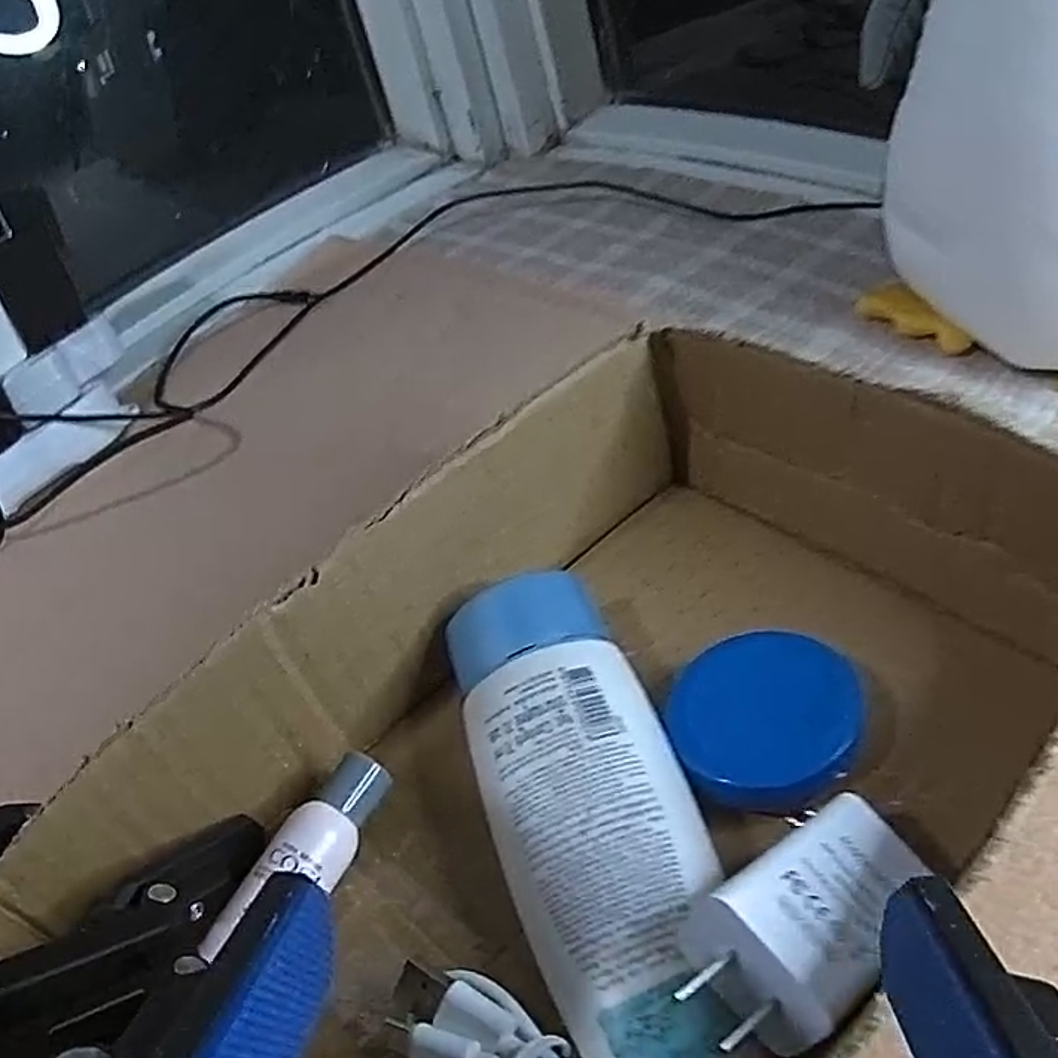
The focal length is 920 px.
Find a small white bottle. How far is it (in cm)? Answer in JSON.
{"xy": [603, 844], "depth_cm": 20.2}
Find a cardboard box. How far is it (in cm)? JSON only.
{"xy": [719, 488], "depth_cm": 30.3}
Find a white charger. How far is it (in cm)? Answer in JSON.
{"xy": [786, 938], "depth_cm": 16.6}
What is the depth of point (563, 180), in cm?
54.2
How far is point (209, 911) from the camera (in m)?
0.209
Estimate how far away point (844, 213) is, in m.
0.452
